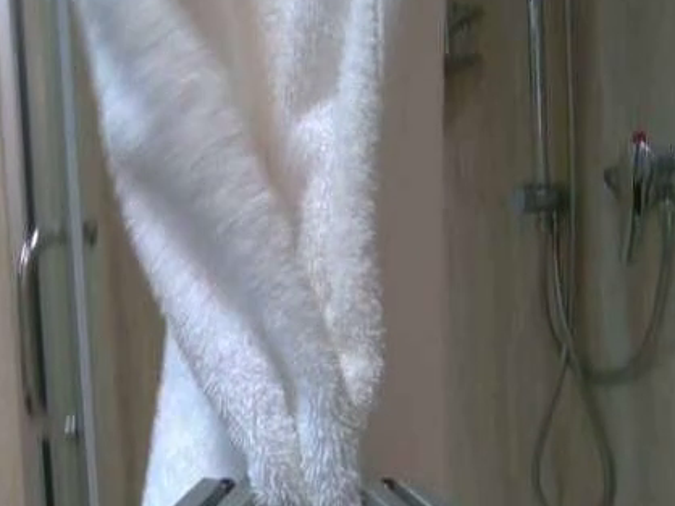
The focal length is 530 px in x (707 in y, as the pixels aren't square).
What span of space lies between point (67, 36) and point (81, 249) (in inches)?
6.02

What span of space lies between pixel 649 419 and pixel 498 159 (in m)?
0.432

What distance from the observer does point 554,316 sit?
967 millimetres

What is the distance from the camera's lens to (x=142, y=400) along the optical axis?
936mm

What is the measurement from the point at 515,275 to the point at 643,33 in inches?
13.99

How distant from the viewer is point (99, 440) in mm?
482

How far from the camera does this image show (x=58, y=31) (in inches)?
18.79

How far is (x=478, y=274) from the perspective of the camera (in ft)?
3.693

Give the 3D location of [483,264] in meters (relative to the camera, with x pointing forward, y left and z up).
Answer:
(1.114, -0.294, -0.019)

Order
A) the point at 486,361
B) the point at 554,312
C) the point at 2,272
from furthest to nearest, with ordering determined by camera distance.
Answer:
the point at 486,361, the point at 554,312, the point at 2,272

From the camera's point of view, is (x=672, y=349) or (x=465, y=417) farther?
(x=465, y=417)

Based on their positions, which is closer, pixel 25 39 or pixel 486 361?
pixel 25 39

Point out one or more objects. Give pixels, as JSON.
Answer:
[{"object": "terry cloth", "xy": [252, 222]}]

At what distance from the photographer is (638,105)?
0.871m

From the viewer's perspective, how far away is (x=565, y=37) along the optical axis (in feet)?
3.144

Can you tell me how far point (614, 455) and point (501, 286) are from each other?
0.972 ft

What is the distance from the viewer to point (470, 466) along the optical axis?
1136mm

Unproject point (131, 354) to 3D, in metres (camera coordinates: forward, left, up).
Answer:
(0.934, 0.381, -0.141)
